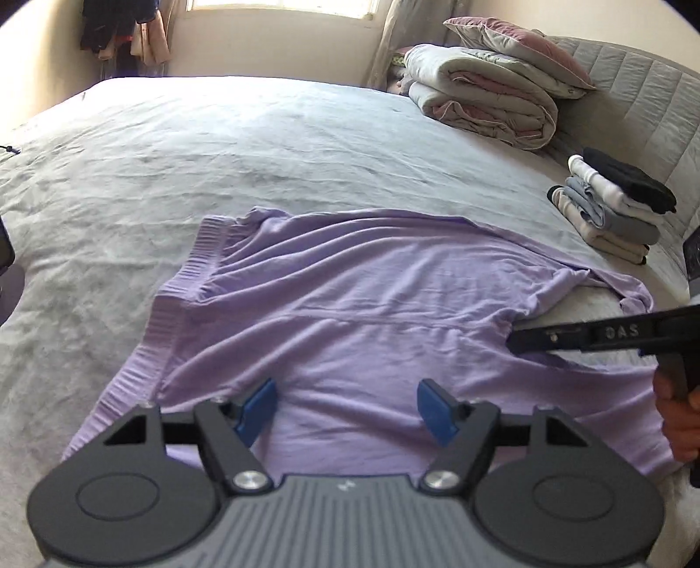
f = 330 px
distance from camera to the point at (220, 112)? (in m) 0.562
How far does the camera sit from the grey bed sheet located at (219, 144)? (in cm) 40.4
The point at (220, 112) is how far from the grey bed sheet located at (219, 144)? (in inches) 9.9
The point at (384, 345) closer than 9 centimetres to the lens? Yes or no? No.
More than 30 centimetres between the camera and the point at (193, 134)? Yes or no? Yes.
